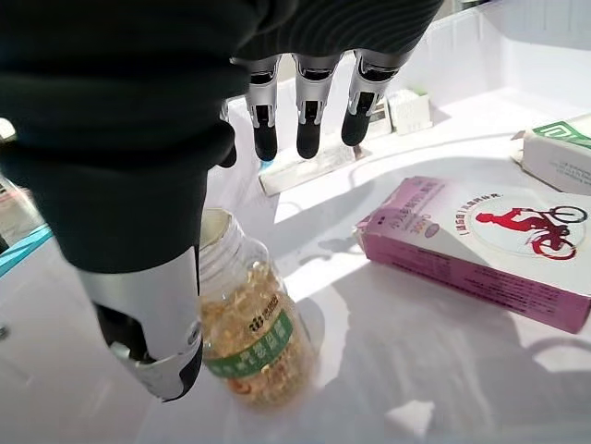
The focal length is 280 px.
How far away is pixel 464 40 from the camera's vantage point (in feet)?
1.16

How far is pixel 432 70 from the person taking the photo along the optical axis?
0.37 metres

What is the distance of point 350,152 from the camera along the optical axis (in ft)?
1.12

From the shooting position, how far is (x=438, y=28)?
354 mm

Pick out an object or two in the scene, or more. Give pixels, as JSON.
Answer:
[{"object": "green label band", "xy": [262, 350]}]

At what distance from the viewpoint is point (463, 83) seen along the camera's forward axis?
1.214 ft

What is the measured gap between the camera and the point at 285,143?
17.12 inches

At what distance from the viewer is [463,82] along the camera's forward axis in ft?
1.21

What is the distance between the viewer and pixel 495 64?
356mm
